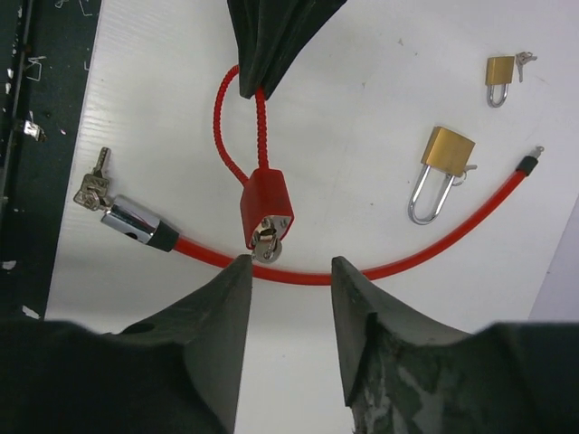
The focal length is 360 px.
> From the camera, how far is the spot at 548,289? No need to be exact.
59 cm
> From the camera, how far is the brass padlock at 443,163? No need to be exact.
41 cm
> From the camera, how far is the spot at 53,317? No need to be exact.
30 cm
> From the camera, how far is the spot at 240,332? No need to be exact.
12 cm
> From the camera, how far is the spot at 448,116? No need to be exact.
42 cm
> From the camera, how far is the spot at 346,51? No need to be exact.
34 cm
